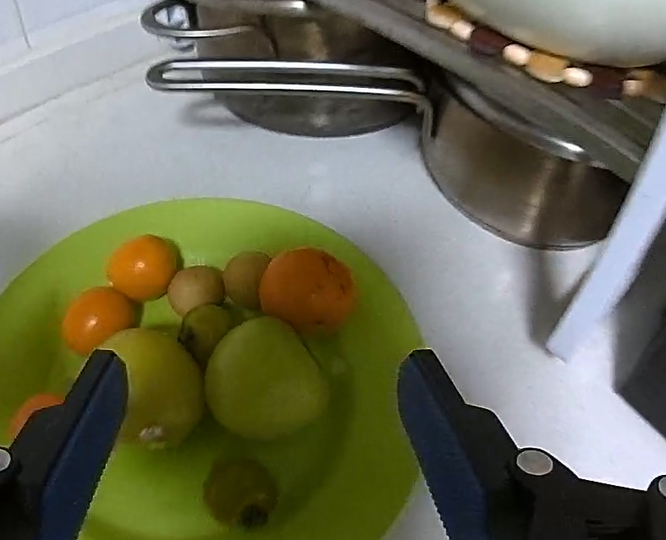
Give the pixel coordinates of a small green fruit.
[240, 492]
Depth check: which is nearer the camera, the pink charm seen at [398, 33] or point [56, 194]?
I can't find the pink charm in this picture.
